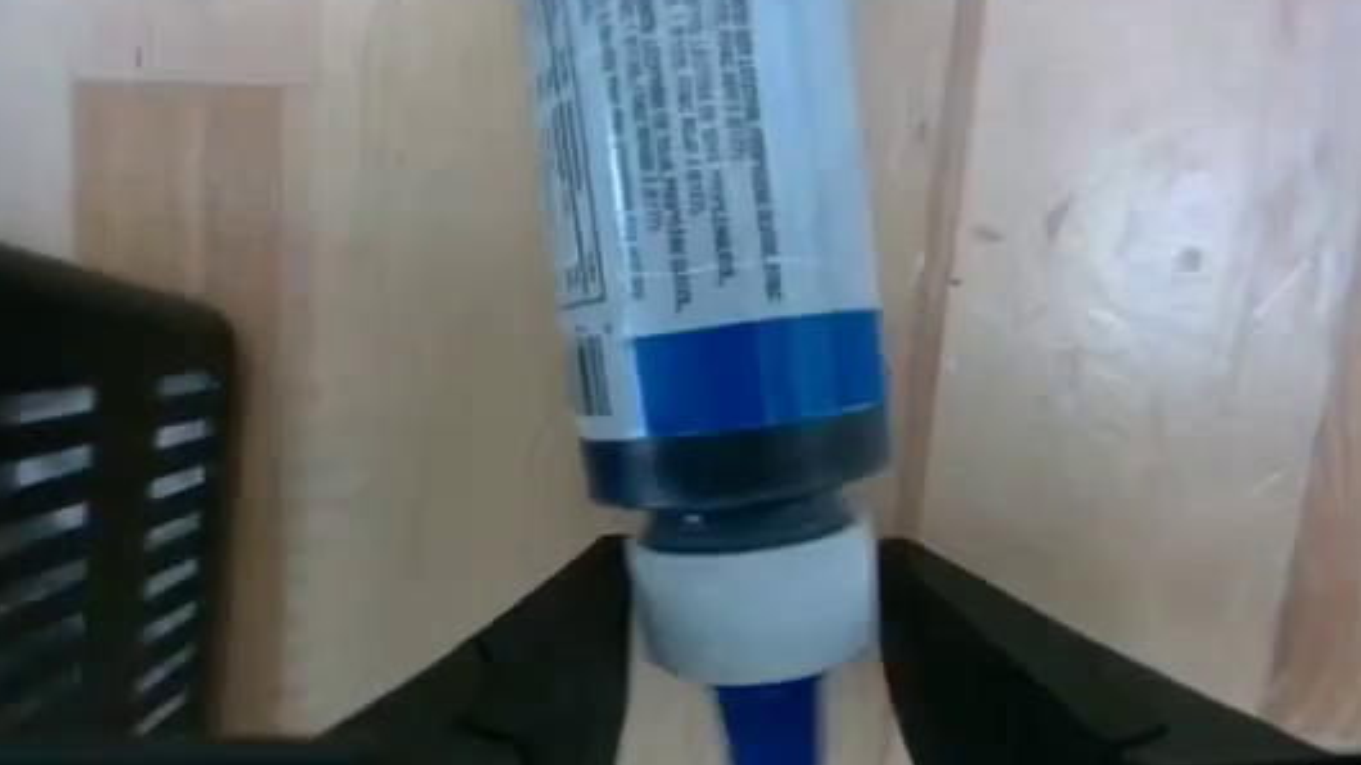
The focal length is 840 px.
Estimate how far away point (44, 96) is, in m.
0.13
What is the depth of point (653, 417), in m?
0.09
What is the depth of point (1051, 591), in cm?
10.7
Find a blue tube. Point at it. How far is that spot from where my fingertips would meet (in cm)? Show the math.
Where the fingertips would meet: at (759, 574), depth: about 10.9 cm
Blue tube: at (707, 270), depth: about 8.1 cm
Forward = object depth - fingertip depth = 8.1 - 10.9 = -2.8 cm
Right of the fingertips: about -0.8 cm
Down from the fingertips: about -3.4 cm
Total distance = sqrt(forward^2 + right^2 + down^2) = sqrt((-2.8)^2 + (-0.8)^2 + (-3.4)^2) = 4.5 cm
